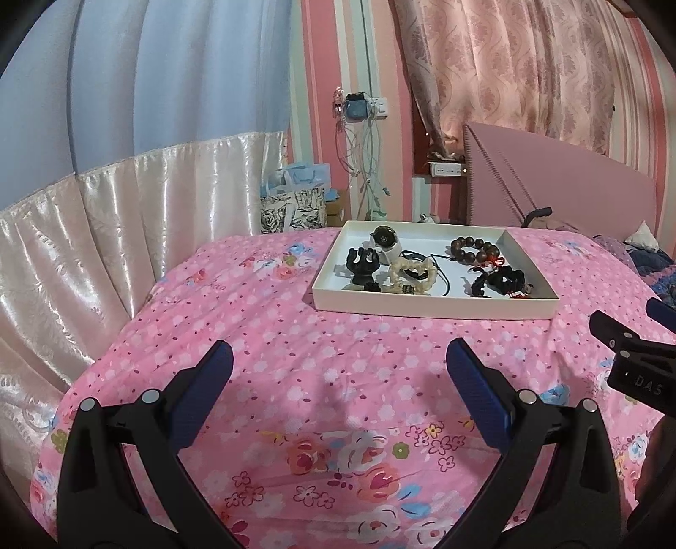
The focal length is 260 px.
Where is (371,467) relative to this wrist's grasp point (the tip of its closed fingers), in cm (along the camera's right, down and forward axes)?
(2.6, 11.4, 2.3)

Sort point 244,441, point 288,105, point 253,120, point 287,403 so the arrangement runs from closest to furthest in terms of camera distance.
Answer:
point 244,441 < point 287,403 < point 253,120 < point 288,105

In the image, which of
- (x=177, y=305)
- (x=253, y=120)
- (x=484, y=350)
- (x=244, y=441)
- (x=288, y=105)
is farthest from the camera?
(x=288, y=105)

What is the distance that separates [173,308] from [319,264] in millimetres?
244

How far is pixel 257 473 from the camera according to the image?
0.486 feet

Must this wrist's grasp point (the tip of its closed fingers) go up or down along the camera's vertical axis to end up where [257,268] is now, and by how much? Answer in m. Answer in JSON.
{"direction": "up", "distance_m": 0.036}

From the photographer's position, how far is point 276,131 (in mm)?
1012

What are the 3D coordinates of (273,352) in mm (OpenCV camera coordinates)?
(-69, 90, 267)

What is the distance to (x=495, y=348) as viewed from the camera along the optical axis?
0.790 ft

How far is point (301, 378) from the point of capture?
0.236 metres

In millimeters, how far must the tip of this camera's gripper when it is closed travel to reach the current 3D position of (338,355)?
142

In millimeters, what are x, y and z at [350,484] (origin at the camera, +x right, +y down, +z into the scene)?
(10, 156, 142)

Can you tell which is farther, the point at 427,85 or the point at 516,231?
the point at 427,85

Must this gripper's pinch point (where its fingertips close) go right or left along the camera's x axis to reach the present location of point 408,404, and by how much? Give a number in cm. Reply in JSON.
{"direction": "right", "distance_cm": 6.2}

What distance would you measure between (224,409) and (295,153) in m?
1.101

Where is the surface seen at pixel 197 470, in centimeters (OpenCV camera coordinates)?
(-11.3, 16.3, 14.1)

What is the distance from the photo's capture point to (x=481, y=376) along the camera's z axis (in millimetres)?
76

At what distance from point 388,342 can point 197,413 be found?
230 mm

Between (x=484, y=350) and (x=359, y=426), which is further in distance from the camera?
(x=484, y=350)

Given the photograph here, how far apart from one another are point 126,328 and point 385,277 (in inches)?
16.12

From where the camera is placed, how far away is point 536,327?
0.256 meters

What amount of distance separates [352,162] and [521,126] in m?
0.873

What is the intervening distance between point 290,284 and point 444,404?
0.860ft

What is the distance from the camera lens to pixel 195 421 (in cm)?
6.7

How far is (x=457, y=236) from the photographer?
471mm

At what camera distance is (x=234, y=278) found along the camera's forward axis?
39.3 centimetres

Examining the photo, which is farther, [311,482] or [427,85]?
[427,85]
